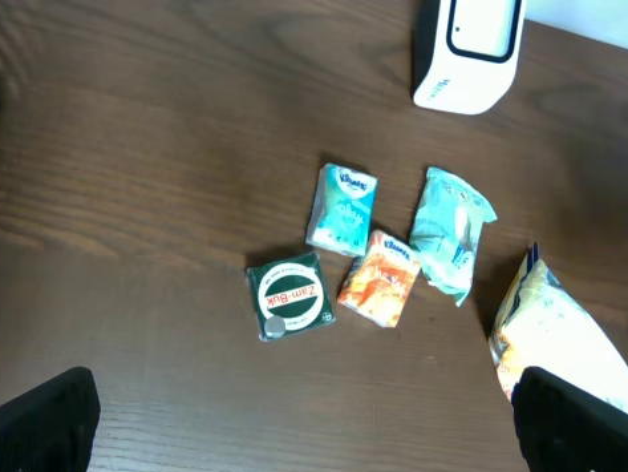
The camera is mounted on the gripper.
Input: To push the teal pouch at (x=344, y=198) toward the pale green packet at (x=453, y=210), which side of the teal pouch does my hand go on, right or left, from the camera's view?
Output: left
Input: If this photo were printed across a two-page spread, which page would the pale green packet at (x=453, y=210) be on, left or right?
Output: right
